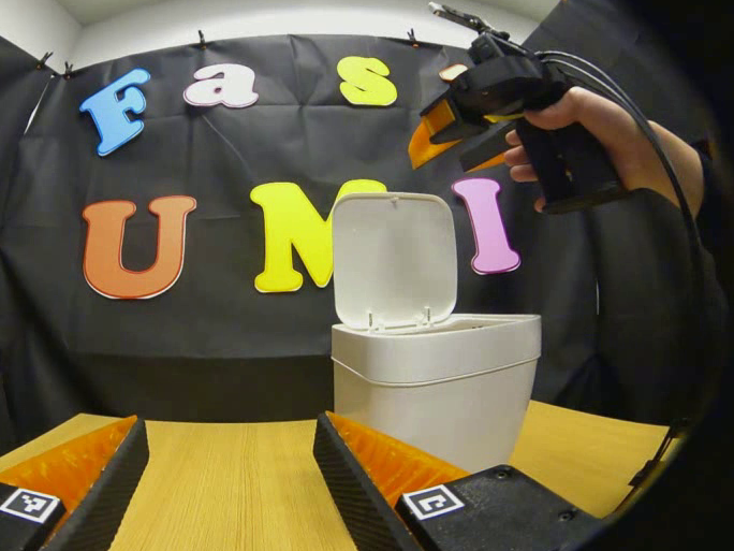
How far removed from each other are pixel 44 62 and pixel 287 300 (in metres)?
1.206

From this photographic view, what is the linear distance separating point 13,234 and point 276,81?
88.8 centimetres

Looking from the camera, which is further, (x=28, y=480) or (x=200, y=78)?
(x=200, y=78)

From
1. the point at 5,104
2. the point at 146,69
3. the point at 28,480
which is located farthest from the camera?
the point at 146,69

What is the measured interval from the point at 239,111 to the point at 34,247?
0.690m

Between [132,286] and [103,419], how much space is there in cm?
37.0

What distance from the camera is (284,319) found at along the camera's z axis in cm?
73.7

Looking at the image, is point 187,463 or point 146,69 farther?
point 146,69

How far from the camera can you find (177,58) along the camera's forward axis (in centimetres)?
75.5

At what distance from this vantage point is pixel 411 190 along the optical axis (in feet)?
2.940

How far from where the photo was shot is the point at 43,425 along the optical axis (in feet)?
1.561

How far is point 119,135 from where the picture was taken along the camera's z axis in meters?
0.681

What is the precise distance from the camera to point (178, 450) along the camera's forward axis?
464mm

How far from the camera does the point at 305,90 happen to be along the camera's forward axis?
2.839 ft

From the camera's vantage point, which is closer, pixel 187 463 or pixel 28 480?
pixel 28 480

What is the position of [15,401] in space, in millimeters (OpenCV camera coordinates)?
(-788, 365, 432)

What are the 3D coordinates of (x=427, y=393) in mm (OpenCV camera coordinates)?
(54, 101, 254)

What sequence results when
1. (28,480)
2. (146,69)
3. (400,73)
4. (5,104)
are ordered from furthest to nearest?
(400,73), (146,69), (5,104), (28,480)

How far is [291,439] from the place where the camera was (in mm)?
582

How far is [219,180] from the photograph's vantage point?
2.470 ft

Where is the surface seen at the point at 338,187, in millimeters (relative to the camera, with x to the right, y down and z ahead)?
(-61, -247, 834)

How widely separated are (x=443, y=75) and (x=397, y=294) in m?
0.992

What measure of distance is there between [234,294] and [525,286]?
0.768m
